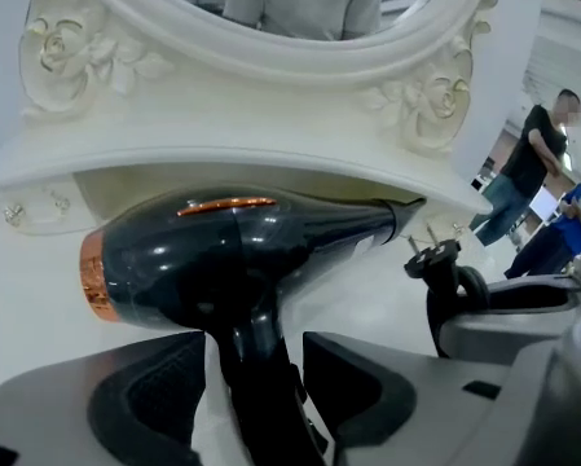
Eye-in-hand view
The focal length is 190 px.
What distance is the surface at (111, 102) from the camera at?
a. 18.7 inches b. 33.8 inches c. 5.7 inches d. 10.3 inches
c
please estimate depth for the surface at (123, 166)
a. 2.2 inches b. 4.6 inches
b
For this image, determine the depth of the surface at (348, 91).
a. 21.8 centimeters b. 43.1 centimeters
a
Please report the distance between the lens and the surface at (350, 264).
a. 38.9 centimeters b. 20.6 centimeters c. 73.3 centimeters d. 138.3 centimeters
b
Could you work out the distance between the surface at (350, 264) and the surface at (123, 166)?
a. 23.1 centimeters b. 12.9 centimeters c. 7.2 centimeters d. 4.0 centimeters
a
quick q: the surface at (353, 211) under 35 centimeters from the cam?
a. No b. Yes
b
